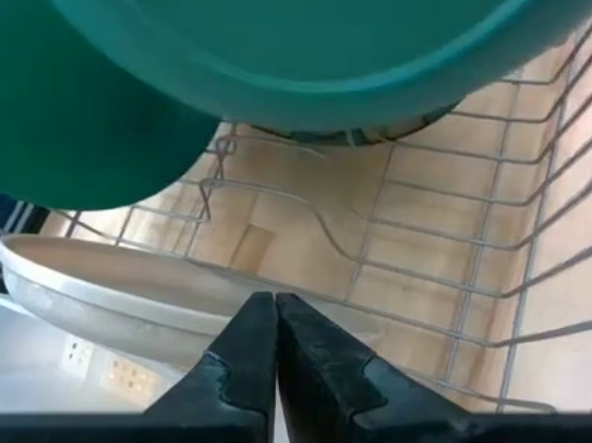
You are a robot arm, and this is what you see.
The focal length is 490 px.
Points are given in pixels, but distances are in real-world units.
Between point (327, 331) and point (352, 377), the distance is 1.7 cm.
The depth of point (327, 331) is 8.5 cm.
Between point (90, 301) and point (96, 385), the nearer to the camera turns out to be point (90, 301).
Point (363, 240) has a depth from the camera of 32.3 cm.
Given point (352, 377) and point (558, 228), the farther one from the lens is point (558, 228).
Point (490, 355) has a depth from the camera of 28.2 cm.
